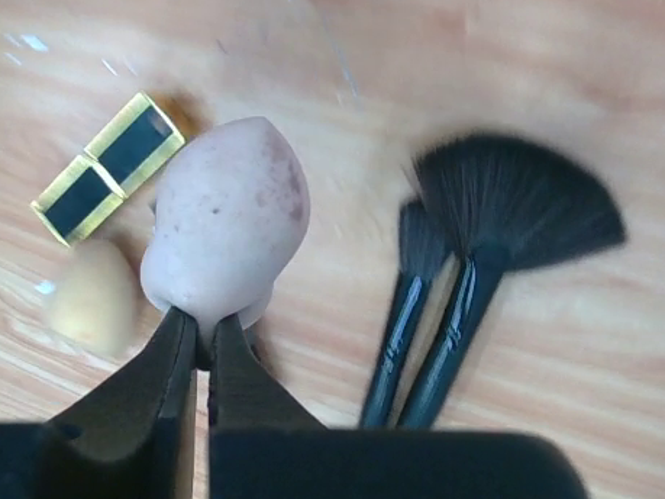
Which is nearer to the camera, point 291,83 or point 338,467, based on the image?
point 338,467

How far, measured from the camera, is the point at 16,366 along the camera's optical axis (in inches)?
11.76

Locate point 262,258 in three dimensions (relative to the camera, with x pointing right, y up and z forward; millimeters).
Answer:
(-15, -2, 128)

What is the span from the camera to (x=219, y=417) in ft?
0.26

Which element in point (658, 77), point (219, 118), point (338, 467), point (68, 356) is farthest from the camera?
point (68, 356)

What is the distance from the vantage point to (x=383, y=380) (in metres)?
0.27

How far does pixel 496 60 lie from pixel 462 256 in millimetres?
73

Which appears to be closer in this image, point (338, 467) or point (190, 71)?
point (338, 467)

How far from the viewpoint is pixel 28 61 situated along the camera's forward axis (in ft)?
0.86

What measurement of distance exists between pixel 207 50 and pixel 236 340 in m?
0.17

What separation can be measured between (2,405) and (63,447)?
1.046 feet

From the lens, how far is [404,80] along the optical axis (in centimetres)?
24.5

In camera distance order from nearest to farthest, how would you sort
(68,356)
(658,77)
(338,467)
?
(338,467)
(658,77)
(68,356)

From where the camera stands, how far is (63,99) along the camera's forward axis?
0.865ft

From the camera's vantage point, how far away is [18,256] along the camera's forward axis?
0.933 feet

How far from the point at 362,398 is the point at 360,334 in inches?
1.15

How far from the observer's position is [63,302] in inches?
9.64

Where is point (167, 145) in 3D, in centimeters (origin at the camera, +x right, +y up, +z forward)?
(-6.6, 4.1, 24.1)

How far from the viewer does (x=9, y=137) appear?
0.27 metres

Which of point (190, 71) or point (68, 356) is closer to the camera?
point (190, 71)

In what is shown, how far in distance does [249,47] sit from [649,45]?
0.14 meters

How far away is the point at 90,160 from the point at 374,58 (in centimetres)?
12.1

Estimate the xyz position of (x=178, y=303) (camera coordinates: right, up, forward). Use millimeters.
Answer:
(-33, -12, 129)
